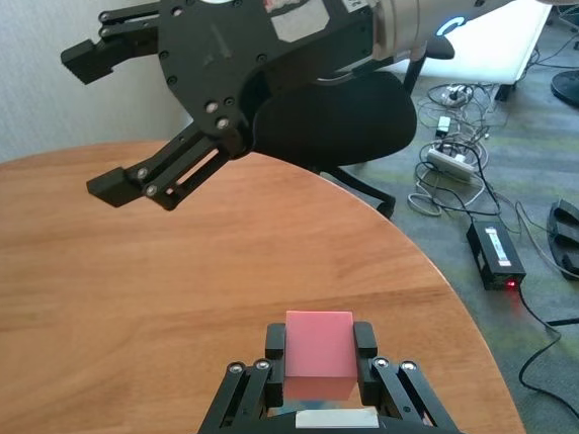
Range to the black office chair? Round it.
approximately 109 cm
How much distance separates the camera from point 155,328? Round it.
approximately 28 cm
